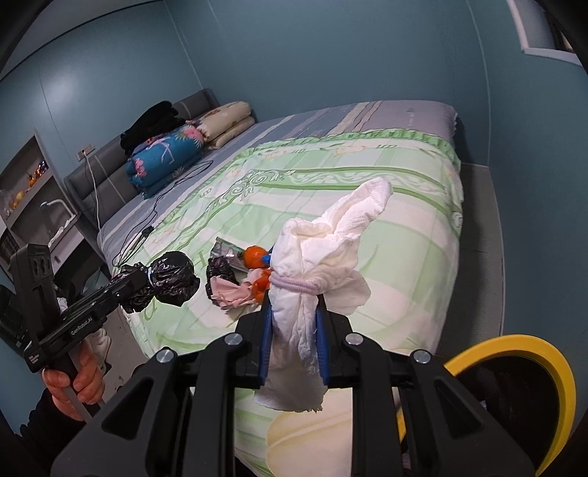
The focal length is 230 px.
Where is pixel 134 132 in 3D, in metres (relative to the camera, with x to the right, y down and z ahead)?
(-1.214, -0.807, 1.264)

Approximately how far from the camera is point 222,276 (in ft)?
1.25

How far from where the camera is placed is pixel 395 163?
502mm

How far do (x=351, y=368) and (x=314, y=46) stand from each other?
1.87 metres

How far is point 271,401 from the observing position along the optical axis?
0.308 feet

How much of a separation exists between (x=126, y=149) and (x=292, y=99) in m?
1.45

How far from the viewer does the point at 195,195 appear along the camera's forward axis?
0.90 m

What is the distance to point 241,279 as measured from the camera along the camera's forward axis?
421mm

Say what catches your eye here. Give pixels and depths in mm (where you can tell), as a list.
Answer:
- pink rag [231, 292]: 351 mm
- yellow-rimmed trash bin [551, 370]
- bag [172, 279]: 198 mm

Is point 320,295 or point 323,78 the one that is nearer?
point 320,295

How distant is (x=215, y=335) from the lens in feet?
1.09

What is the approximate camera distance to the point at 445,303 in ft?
0.98

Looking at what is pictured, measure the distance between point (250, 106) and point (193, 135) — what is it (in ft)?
2.57

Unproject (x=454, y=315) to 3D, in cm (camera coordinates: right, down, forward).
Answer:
(58.5, 28.1, 63.9)

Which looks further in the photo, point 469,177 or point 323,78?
point 323,78

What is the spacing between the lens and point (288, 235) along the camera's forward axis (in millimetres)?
108

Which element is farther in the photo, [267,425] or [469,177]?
[469,177]

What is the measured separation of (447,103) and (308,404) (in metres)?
1.68
